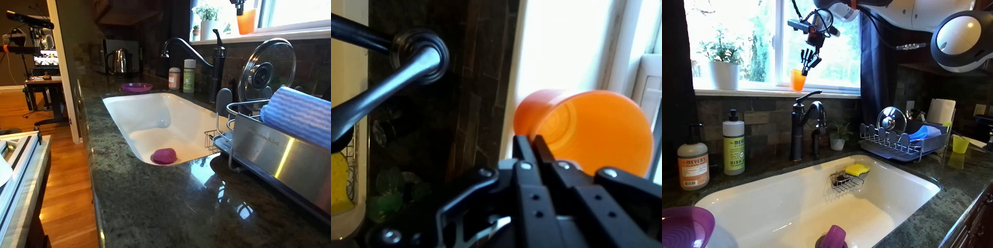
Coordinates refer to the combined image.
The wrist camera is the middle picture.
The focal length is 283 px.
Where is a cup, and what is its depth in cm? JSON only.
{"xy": [601, 128], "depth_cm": 20.0}
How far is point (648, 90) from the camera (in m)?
0.235
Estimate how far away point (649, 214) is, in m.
0.106
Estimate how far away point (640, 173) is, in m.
0.183
